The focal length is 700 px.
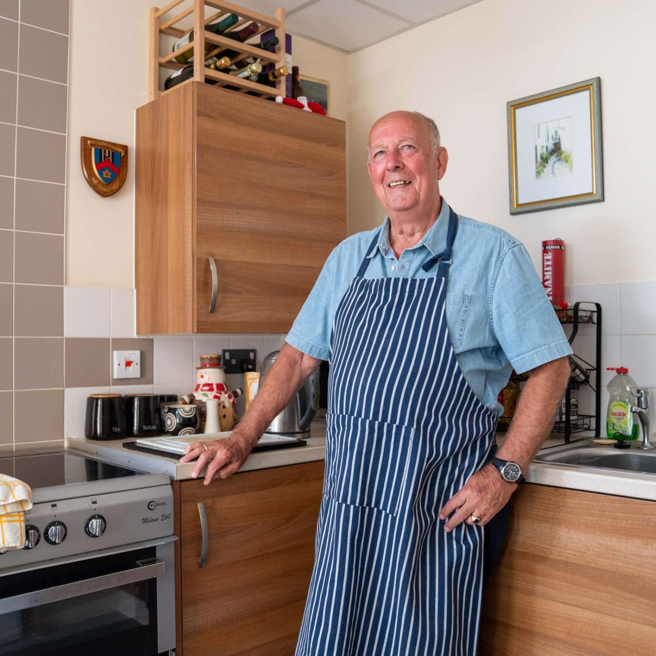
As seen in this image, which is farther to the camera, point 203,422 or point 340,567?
point 203,422

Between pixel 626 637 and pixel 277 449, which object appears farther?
pixel 277 449

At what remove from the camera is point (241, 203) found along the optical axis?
207 cm

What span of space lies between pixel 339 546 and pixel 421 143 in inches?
32.9

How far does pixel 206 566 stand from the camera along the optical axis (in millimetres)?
1628

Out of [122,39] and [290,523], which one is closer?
[290,523]

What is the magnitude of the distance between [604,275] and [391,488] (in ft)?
3.46

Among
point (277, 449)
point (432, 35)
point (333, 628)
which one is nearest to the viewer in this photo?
point (333, 628)

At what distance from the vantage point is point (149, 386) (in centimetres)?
221

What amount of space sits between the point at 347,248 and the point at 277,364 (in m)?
0.33

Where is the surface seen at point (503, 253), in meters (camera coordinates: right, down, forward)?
(0.35, -0.15, 1.38)

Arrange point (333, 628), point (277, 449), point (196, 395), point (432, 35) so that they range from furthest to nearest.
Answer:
point (432, 35) → point (196, 395) → point (277, 449) → point (333, 628)

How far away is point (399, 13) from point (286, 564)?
1.86m

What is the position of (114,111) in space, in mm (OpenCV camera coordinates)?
(-651, -659, 2148)

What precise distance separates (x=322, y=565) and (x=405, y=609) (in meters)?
0.18

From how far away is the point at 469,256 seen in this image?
4.62 ft

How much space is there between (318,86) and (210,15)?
1.62 ft

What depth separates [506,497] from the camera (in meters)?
1.37

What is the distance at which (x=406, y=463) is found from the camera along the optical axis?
1319 millimetres

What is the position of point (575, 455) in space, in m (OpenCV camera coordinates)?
(0.62, 0.32, 1.75)

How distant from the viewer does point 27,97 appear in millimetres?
1973

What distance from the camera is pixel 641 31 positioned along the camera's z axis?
1.94 m

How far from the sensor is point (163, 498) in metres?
1.53
